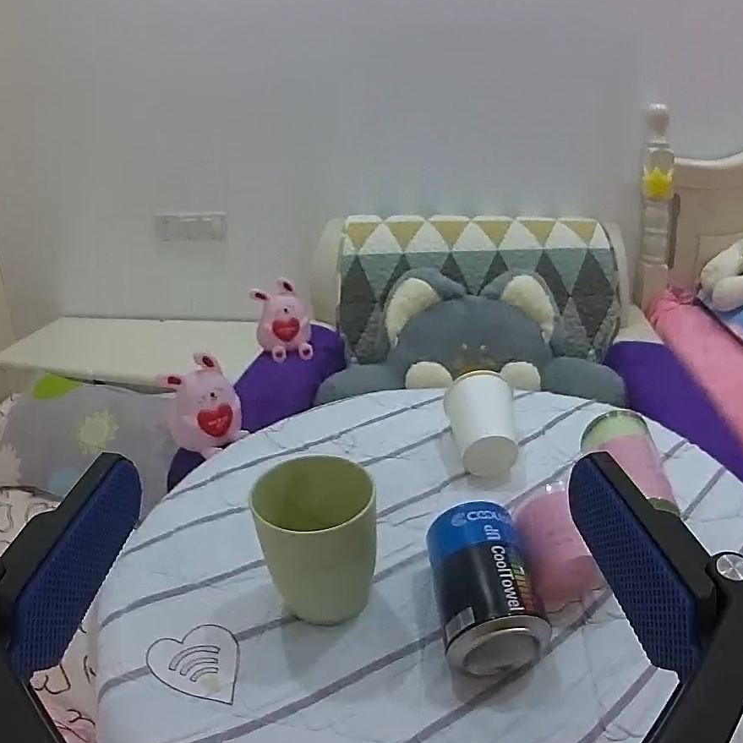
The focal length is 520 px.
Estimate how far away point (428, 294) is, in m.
1.110
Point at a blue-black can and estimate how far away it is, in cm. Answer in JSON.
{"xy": [490, 588], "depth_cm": 26.6}
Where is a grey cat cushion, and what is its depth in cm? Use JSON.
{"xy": [469, 341], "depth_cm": 103.9}
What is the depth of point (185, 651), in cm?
28.0
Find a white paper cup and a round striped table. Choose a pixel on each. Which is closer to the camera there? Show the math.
White paper cup: at (482, 434), depth ≈ 44.5 cm
Round striped table: at (330, 740), depth ≈ 22.0 cm
Comparison: 22.0 < 44.5
Closer to the camera: round striped table
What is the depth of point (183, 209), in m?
1.486
